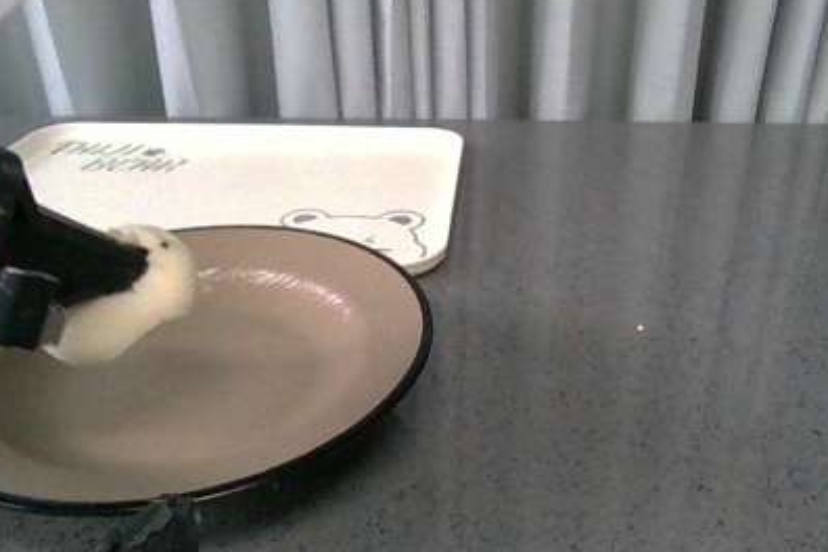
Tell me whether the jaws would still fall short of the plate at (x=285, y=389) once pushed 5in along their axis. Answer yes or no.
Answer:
yes
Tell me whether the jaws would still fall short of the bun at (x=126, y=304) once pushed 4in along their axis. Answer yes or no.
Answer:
yes
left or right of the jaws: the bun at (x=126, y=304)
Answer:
left
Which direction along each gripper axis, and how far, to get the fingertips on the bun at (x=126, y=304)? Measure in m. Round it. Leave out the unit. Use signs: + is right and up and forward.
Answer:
-0.14, -0.09, 0.22
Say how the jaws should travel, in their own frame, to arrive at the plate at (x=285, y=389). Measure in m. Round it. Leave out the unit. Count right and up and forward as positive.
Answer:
-0.08, -0.14, 0.24
